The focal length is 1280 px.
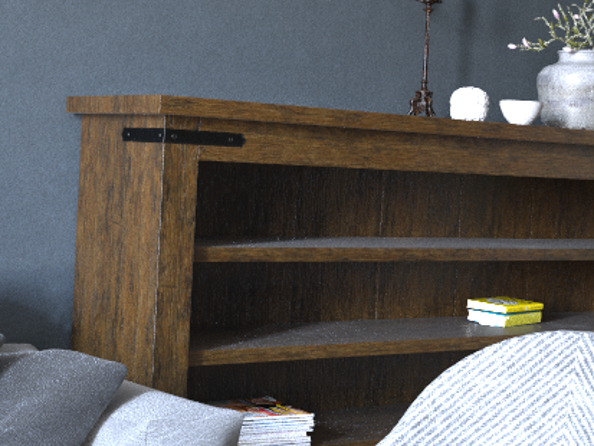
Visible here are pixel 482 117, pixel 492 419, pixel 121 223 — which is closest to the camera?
pixel 492 419

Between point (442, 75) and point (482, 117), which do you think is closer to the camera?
point (482, 117)

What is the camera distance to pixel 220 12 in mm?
3262

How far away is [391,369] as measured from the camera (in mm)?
3623

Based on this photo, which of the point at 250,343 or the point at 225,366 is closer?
the point at 250,343

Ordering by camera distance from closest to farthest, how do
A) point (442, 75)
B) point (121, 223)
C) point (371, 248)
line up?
point (121, 223) → point (371, 248) → point (442, 75)

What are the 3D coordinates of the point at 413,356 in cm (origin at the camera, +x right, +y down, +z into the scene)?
(33, 38, 367)

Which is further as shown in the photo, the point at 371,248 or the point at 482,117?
the point at 482,117

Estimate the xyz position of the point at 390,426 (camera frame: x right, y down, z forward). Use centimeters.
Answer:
(24, 53, 332)

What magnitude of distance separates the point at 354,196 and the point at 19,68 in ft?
3.32

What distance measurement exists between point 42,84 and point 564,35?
177 centimetres

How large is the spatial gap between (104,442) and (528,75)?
2.13 metres

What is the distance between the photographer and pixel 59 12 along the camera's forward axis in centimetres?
301

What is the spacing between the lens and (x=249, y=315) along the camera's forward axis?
3329 millimetres

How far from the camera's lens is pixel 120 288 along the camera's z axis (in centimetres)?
286

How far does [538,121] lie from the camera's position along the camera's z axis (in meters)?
3.96

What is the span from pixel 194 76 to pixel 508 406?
154 cm

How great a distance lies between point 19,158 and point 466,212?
1.39m

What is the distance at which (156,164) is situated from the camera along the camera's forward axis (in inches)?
108

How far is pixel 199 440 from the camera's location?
7.40 ft

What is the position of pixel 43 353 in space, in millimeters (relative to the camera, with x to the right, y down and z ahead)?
(-470, 241, 2370)

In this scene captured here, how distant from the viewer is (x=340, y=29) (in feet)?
11.4

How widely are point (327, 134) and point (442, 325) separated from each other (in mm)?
811
